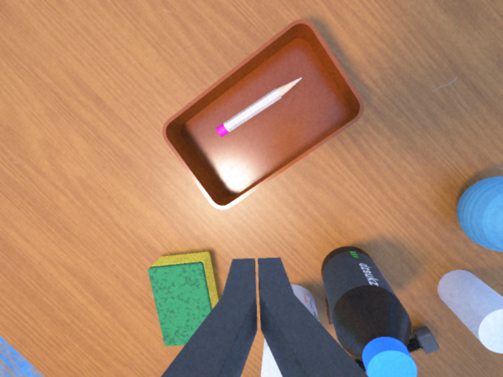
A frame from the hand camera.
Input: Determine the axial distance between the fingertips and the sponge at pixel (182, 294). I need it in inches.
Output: Roughly 7.1 in
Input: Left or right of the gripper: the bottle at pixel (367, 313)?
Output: Right
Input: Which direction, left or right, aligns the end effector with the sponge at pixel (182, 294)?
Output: Left
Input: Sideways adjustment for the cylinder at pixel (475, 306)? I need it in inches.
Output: Right: 7.6 in
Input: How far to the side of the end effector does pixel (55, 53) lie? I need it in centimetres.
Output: Left: 20.7 cm
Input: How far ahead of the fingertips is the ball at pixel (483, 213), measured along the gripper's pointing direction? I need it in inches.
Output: Roughly 5.6 in
